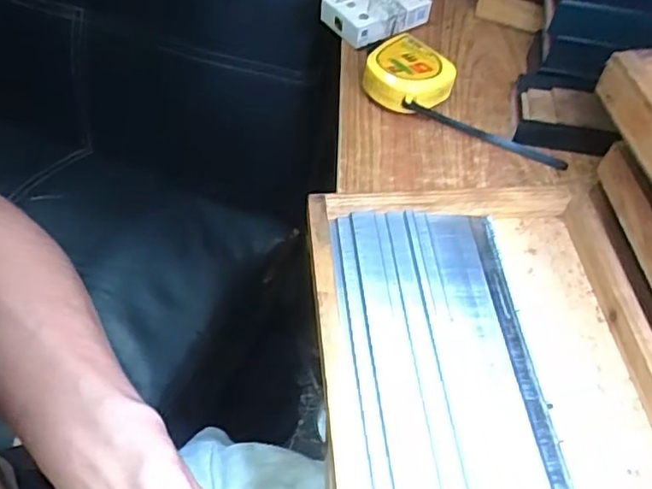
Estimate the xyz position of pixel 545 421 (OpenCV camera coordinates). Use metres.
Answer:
(0.126, 0.101, 0.337)

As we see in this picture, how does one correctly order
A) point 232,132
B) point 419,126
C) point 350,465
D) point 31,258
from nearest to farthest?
point 350,465, point 31,258, point 419,126, point 232,132

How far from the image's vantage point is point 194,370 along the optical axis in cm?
77.4

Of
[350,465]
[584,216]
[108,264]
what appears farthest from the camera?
[108,264]

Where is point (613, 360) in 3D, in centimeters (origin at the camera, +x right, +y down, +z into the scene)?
(17.7, 7.2, 36.5)

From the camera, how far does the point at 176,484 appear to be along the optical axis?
0.280m

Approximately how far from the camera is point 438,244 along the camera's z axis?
40.2 centimetres

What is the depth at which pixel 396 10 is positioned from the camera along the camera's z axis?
543 mm

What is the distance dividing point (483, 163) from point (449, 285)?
0.130 metres

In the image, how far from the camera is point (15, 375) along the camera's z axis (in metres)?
0.315

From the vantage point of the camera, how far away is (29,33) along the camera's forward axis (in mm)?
935

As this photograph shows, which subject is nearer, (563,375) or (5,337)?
(5,337)

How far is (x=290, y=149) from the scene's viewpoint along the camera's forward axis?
94.7 cm

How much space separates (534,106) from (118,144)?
776 millimetres

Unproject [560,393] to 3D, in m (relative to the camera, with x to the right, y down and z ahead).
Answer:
(0.138, 0.088, 0.348)

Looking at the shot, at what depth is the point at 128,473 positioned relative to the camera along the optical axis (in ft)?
0.916

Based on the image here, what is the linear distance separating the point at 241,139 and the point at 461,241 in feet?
2.020

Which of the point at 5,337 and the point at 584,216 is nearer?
the point at 5,337

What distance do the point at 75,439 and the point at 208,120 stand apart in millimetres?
710

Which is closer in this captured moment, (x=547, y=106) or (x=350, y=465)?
(x=350, y=465)

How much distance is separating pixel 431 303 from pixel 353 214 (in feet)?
0.267

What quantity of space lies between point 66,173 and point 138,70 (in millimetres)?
220

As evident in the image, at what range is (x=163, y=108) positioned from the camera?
941 mm
